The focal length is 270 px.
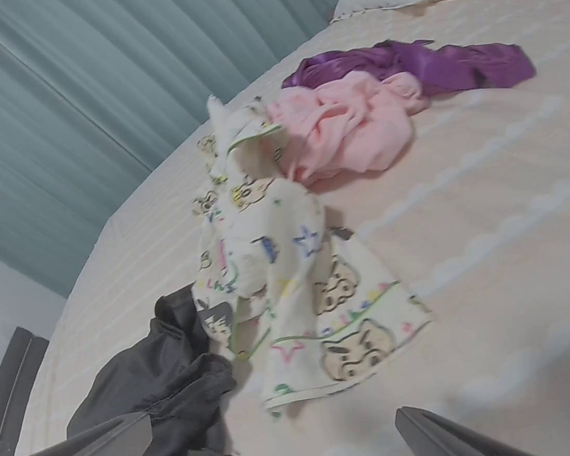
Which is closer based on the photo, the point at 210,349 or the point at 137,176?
the point at 210,349

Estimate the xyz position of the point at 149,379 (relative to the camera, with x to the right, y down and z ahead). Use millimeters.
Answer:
(-143, 155, 231)

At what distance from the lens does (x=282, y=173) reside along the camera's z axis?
274 mm

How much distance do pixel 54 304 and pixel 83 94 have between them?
1.838 m

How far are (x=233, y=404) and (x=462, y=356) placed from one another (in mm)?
172

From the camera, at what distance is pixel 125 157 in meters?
1.539

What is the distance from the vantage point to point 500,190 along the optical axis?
0.177 meters

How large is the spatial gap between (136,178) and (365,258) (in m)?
1.785

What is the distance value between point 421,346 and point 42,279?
9.390 feet

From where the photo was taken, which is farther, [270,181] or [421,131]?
[421,131]

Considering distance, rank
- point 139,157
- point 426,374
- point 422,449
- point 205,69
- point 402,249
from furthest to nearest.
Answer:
point 139,157 > point 205,69 > point 402,249 > point 426,374 > point 422,449

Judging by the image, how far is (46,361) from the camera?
25.50 inches

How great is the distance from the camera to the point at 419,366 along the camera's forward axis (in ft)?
0.443

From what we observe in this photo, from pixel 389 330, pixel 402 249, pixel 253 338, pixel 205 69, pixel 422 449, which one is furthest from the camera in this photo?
pixel 205 69

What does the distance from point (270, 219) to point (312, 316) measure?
0.078 metres

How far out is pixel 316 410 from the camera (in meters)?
0.149

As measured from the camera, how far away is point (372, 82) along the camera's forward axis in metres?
0.279

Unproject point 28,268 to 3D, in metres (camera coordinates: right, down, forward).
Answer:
(-2.252, 0.247, 1.758)

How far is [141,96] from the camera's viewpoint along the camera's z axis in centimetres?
136.3

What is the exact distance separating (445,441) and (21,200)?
7.947 ft

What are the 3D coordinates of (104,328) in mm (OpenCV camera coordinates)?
(-369, 192, 452)

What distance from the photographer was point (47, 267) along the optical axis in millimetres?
1808

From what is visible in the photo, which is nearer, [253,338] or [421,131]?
[253,338]
